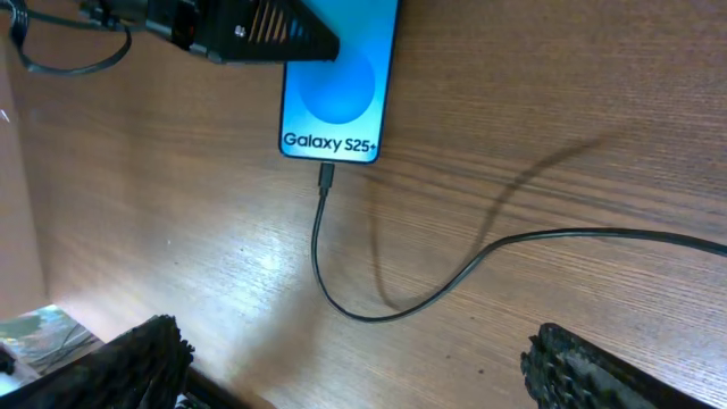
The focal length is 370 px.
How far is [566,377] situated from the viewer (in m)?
0.08

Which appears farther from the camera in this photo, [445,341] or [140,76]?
[140,76]

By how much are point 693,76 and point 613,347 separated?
162 millimetres

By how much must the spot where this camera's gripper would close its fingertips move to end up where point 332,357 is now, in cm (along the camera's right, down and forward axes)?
(-2.7, 11.7, 26.7)

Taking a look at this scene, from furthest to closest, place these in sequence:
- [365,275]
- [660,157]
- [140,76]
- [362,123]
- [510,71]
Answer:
1. [140,76]
2. [365,275]
3. [362,123]
4. [510,71]
5. [660,157]

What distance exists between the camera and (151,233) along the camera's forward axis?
19.88 inches

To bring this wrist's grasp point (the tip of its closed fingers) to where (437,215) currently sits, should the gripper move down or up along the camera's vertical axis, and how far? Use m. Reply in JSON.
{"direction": "up", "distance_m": 0.026}

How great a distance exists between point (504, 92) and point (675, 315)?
164 mm

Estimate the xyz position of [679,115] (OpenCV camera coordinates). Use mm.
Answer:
(171, -47, 195)

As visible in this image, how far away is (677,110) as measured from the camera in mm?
195

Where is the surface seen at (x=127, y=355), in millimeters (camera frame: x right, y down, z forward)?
(-46, 30, 73)

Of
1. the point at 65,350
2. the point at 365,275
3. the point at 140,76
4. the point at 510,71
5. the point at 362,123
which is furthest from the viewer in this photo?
the point at 65,350

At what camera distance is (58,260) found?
0.71 metres

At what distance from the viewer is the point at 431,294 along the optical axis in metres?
0.29

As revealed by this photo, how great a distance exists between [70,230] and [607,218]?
2.595 feet

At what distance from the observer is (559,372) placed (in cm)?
8.3

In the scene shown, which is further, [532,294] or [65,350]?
[65,350]

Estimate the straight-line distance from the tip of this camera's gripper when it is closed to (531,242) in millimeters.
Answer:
189

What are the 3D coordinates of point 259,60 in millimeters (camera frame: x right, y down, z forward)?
(-62, -88, 226)

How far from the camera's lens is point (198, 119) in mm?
409

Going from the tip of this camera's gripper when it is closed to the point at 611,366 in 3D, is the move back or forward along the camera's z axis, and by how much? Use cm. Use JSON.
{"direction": "back", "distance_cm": 2.7}

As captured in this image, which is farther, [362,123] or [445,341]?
[445,341]

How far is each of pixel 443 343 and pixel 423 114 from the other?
18.0cm

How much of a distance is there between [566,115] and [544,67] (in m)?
0.03

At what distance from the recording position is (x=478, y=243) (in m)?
0.26

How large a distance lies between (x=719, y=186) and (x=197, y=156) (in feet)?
1.45

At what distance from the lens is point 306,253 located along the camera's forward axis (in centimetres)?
35.6
